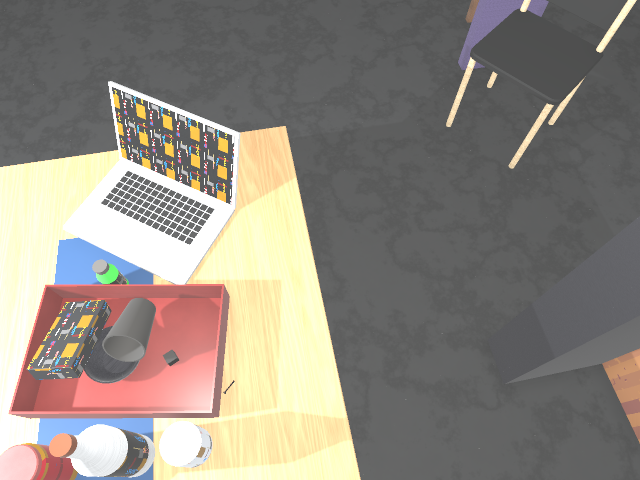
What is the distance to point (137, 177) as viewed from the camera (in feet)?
3.904

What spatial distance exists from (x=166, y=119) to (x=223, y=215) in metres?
0.258

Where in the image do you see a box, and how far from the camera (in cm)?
[70,340], 91.1 cm

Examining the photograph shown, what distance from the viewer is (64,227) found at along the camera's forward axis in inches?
44.15

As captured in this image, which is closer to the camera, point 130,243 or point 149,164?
point 130,243

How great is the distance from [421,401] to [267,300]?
3.253 feet

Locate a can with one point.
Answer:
(185, 445)

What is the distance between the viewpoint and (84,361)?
0.902m

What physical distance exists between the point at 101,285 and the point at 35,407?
272 millimetres

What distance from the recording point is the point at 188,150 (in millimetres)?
1096

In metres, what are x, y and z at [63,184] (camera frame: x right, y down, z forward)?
(-0.662, -0.143, 1.193)

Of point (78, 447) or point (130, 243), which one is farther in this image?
point (130, 243)

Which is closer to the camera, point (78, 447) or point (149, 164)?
point (78, 447)

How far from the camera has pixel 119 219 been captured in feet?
3.719

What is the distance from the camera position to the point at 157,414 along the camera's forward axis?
0.885 m

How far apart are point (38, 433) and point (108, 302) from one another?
0.937 ft

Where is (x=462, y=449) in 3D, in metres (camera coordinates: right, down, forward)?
(0.519, 0.764, 1.685)

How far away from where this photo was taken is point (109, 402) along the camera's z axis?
94.4cm

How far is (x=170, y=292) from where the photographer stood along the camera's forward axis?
1019 mm
